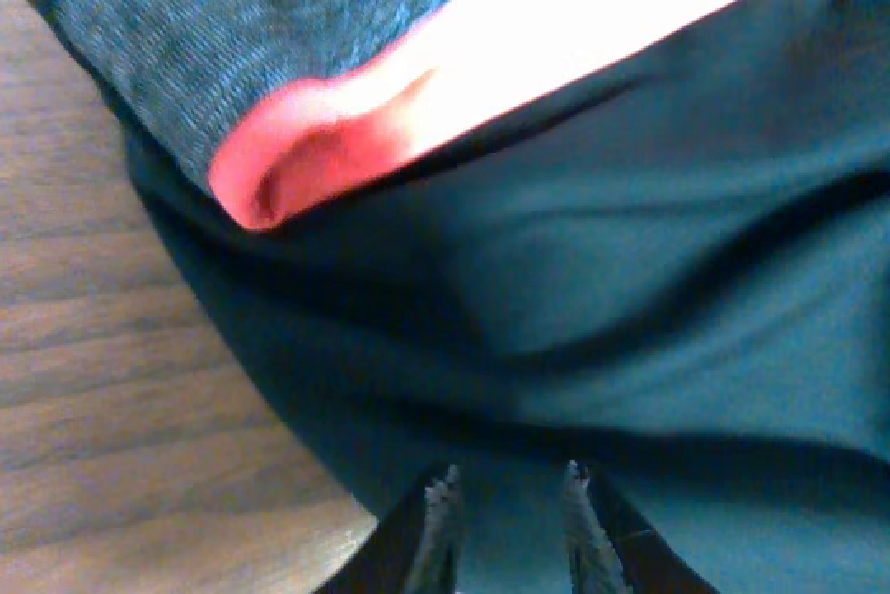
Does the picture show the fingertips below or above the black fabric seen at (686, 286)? below
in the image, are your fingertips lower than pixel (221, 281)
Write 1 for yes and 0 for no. 1
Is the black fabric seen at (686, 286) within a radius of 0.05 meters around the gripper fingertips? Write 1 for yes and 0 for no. 0
